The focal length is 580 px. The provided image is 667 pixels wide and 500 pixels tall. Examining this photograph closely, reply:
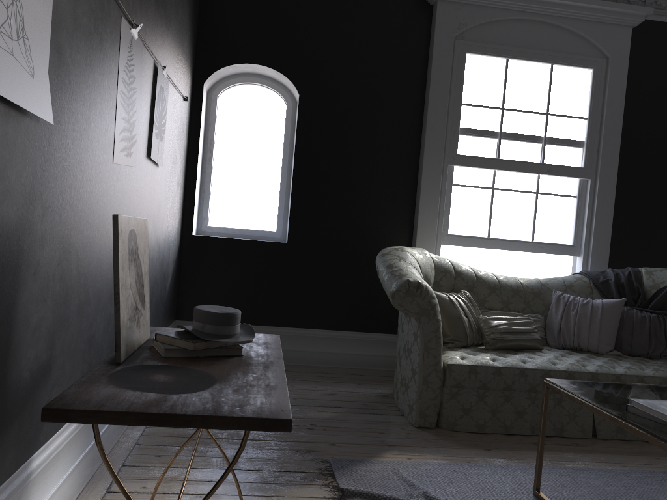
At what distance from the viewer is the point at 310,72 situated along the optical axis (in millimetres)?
5093

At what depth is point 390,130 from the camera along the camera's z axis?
520 centimetres

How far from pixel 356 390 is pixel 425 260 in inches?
44.6

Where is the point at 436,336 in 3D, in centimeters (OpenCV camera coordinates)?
(64, 47, 361)

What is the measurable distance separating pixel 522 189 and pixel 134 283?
4.27 m

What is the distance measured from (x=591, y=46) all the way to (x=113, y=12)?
445 centimetres

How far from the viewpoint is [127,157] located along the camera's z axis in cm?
291

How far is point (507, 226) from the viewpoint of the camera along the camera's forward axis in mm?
5341

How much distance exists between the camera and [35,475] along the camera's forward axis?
193 centimetres

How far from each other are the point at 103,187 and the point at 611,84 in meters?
4.67

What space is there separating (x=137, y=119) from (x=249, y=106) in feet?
7.99

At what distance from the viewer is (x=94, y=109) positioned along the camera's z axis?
2.32 m

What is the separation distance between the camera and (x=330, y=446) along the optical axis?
126 inches

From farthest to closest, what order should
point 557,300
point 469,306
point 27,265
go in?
1. point 557,300
2. point 469,306
3. point 27,265

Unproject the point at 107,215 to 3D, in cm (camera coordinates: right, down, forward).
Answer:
(-103, -21, 262)

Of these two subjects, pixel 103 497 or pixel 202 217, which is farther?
pixel 202 217

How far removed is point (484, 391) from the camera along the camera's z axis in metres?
3.70

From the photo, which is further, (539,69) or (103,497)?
(539,69)

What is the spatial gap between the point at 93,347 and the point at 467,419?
7.48 ft

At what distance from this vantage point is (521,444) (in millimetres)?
3485

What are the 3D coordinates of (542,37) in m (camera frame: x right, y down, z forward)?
(1.89, -2.03, 5.24)

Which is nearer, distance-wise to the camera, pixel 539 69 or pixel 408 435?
pixel 408 435

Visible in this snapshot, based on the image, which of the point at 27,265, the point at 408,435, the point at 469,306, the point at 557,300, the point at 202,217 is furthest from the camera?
the point at 202,217
